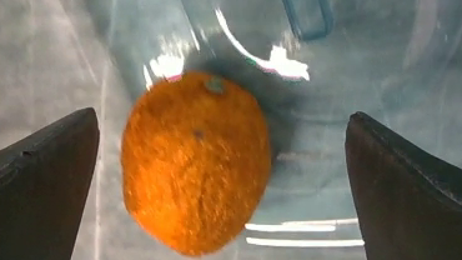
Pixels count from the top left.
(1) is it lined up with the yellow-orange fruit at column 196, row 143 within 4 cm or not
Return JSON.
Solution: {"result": true}
